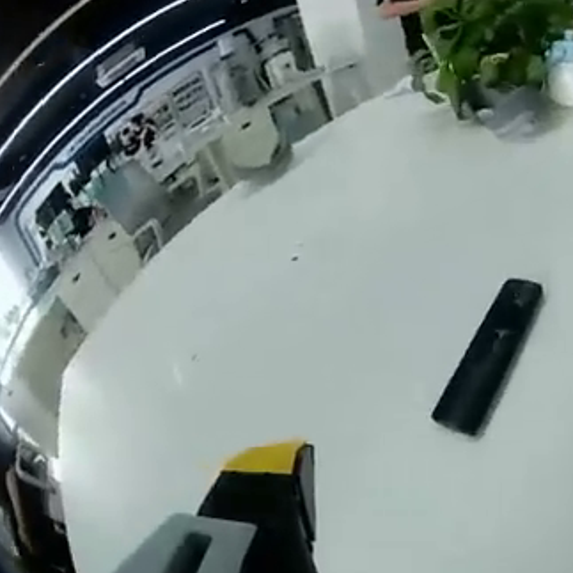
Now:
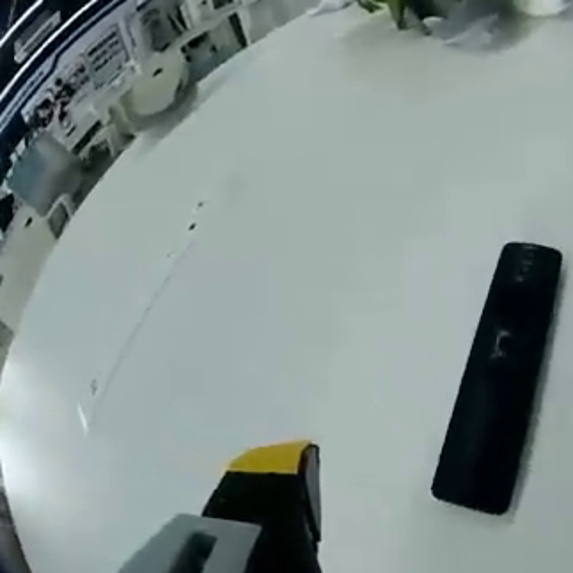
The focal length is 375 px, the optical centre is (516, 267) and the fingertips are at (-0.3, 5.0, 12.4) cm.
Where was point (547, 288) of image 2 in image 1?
[529, 308]
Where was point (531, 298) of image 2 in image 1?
[519, 314]
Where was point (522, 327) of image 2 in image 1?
[515, 329]
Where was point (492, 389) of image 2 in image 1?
[483, 364]
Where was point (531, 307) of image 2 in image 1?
[518, 319]
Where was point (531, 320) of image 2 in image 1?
[515, 326]
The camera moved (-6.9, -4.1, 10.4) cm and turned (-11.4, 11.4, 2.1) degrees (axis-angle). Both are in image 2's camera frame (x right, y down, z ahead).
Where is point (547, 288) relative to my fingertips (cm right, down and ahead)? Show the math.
Match in image 1: (529, 308)
Lens distortion: small
With the camera's turn undone = (529, 308) rotated by (11.4, -11.4, -2.1) degrees = (454, 234)
Parallax in x = 454 − 547 = -93 px
Pixels from centre = 454 − 516 = -62 px
Depth = (focal length × move right − pixels from centre × move ahead) / parallax = (375 × (-6.9) − (-62) × 10.4) / (-93) = (-2587.5 − (-644.8)) / (-93) = -1942.7 / (-93) = 20.9 cm
Right of the camera = (x − centre x) × depth / focal length = (547 − 516) × 20.9 / 375 = 1.7 cm
Down from the camera = (y − centre y) × depth / focal length = (288 − 267) × 20.9 / 375 = 1.2 cm
From the fingertips = (right, down, depth) − fingertips = (1.7, 1.2, 20.9) − (-0.3, 5.0, 12.4) = (2.0, -3.8, 8.5) cm
Would the fingertips close on that exact spot? no
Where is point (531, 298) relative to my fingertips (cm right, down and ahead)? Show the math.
Match in image 1: (519, 314)
Lens distortion: small
With the camera's turn undone = (519, 314) rotated by (11.4, -11.4, -2.1) degrees = (444, 240)
Parallax in x = 444 − 531 = -87 px
Pixels from centre = 444 − 516 = -72 px
Depth = (focal length × move right − pixels from centre × move ahead) / parallax = (375 × (-6.9) − (-72) × 10.4) / (-87) = (-2587.5 − (-748.8)) / (-87) = -1838.7 / (-87) = 21.1 cm
Right of the camera = (x − centre x) × depth / focal length = (531 − 516) × 21.1 / 375 = 0.8 cm
Down from the camera = (y − centre y) × depth / focal length = (298 − 267) × 21.1 / 375 = 1.7 cm
From the fingertips = (right, down, depth) − fingertips = (0.8, 1.7, 21.1) − (-0.3, 5.0, 12.4) = (1.1, -3.3, 8.7) cm
Would the fingertips close on that exact spot? no
